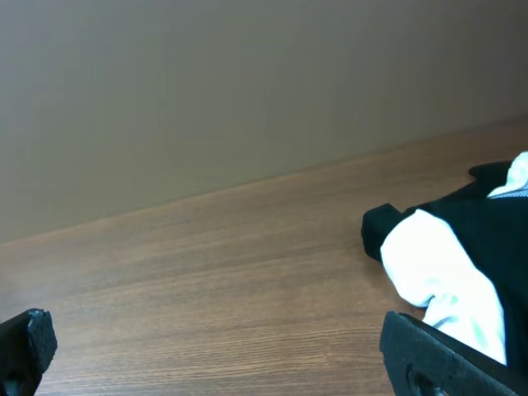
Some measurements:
[INFO] forward distance from fingertips along the gripper's pointing direction to the black garment at 519,242: 19 centimetres
[INFO] end effector lateral offset to the black garment at 519,242: right 26 centimetres
